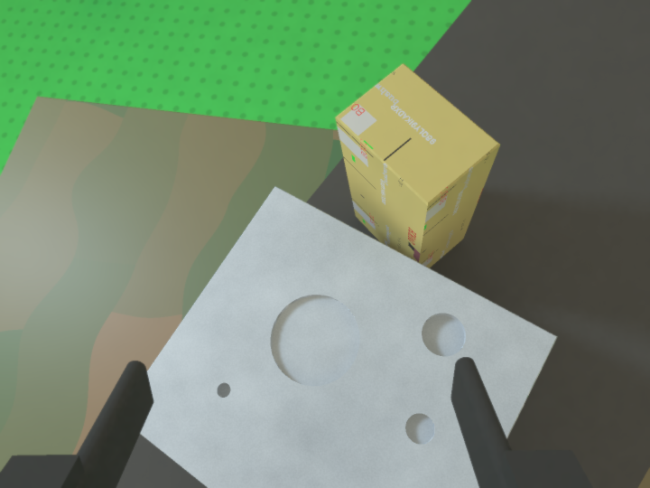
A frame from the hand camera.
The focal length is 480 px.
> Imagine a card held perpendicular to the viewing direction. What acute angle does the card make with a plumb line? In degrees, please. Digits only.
69
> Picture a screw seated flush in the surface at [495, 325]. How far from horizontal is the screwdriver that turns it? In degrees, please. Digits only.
90
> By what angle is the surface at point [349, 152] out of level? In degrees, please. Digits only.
90
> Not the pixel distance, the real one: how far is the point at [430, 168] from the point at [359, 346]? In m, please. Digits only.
0.09
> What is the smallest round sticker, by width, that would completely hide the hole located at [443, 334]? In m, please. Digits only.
0.02
